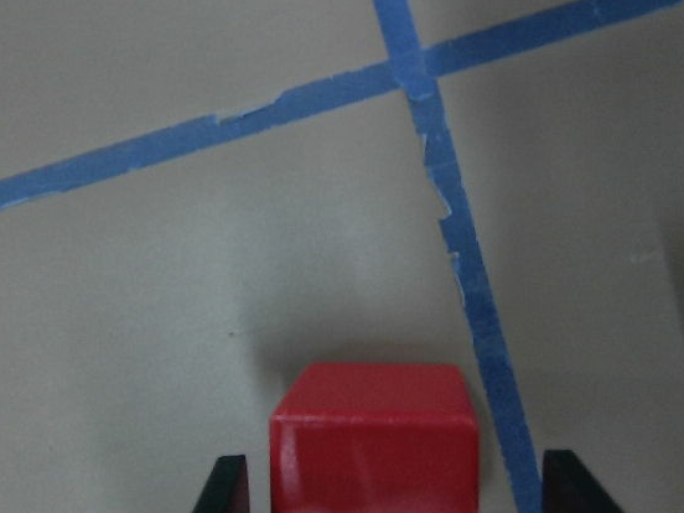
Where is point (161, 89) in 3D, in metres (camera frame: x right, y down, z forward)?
(-0.057, -0.053, 0.184)

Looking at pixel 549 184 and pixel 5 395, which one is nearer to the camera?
pixel 549 184

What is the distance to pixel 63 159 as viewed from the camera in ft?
0.620

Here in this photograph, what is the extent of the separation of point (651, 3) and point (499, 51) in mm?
45

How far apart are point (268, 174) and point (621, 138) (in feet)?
0.351

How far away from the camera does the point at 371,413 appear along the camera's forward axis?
13.5 centimetres

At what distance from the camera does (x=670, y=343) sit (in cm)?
17.2

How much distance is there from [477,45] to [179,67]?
0.303ft

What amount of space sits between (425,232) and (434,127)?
0.032m

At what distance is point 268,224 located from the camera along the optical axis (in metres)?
0.183

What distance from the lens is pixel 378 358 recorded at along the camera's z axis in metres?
0.182

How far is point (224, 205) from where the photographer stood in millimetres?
184

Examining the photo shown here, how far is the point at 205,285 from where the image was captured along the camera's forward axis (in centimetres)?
18.7

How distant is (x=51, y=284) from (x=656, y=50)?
0.202 metres

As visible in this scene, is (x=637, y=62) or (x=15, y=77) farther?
(x=15, y=77)

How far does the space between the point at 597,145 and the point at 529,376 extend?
73 millimetres

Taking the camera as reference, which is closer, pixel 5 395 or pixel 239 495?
pixel 239 495

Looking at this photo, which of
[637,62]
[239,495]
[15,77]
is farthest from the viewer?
[15,77]

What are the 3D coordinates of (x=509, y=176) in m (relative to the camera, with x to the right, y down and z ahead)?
(0.051, -0.024, 0.174)

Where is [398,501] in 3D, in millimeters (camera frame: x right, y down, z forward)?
(13, 56, 131)

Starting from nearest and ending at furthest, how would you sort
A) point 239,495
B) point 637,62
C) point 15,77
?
point 239,495
point 637,62
point 15,77

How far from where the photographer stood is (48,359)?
0.637ft

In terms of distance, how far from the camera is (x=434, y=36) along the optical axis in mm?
174
